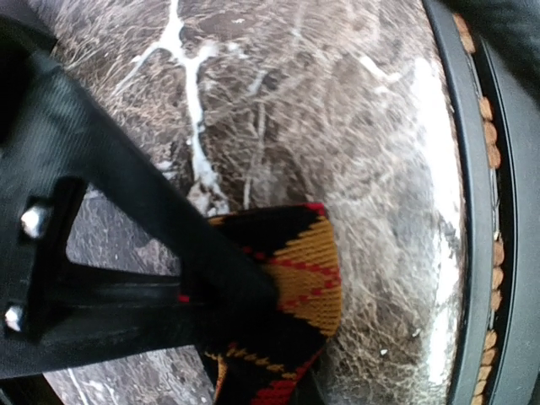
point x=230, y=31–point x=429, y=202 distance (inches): 4
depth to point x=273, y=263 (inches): 3
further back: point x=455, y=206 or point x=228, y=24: point x=228, y=24
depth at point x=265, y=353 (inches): 3
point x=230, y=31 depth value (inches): 4
